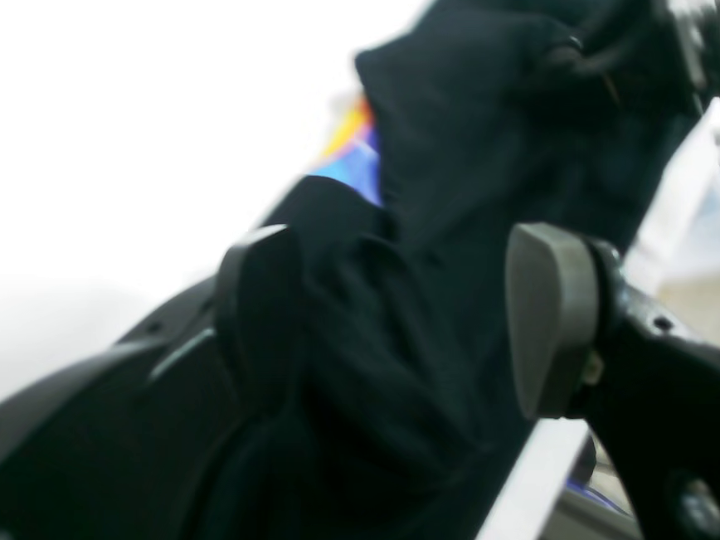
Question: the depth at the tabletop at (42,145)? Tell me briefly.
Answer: Around 21.9 cm.

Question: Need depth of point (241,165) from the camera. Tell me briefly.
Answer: Depth: 22.7 cm.

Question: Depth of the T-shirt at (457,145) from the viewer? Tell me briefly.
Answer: Roughly 23.2 cm from the viewpoint.

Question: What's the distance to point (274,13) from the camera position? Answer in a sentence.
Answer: Its depth is about 24.0 cm.

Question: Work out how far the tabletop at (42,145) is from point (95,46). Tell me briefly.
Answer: Looks like 5.3 cm.

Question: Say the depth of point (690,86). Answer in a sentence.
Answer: It's roughly 21.3 cm from the lens.

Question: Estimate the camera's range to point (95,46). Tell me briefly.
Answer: 22.8 cm, roughly.

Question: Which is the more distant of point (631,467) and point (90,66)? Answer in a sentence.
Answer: Point (90,66) lies farther out.

